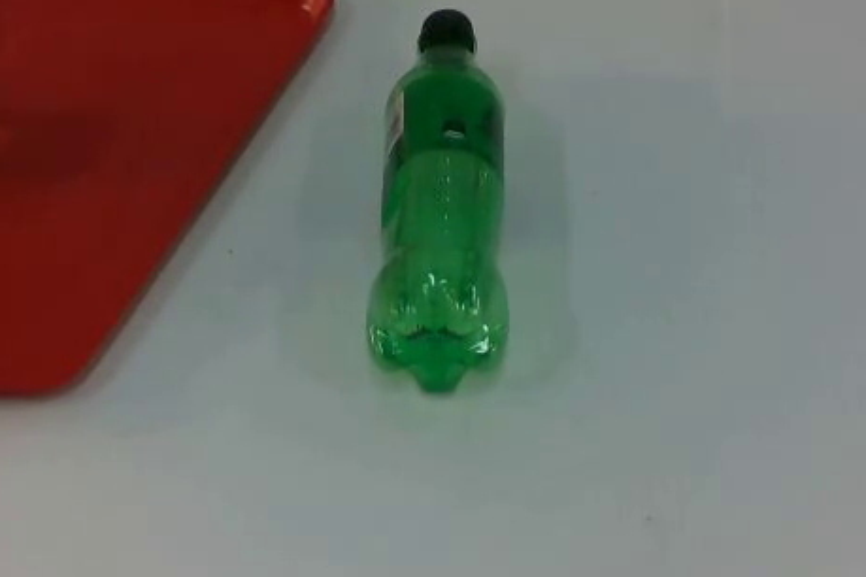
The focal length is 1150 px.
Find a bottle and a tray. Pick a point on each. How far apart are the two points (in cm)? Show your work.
Bottle: pixel (436, 308), depth ≈ 47.4 cm
Tray: pixel (134, 38), depth ≈ 69.1 cm
Offset across the image ≈ 24.5 cm
Depth offset = 69.1 − 47.4 = 21.7 cm
Straight-line distance = √(offset across the image² + depth offset²) = √(24.5² + 21.7²) = 32.7 cm
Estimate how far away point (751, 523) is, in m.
0.454
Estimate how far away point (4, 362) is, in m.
0.527
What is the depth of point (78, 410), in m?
0.509
